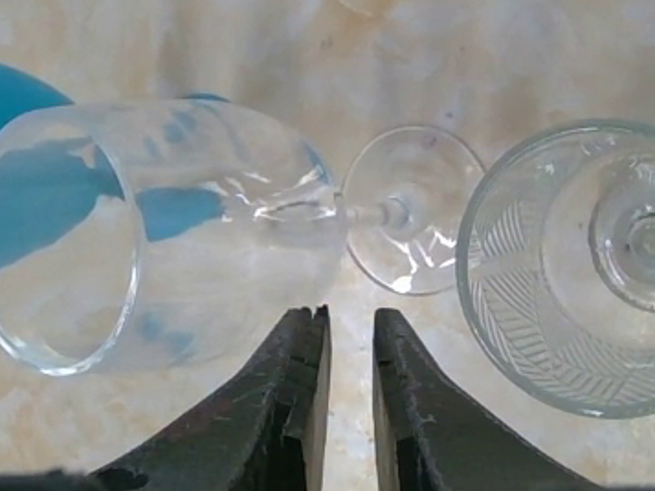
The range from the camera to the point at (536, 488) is 2.8 in.
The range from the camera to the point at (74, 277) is 7.2 in.
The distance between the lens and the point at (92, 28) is 16.3 in.
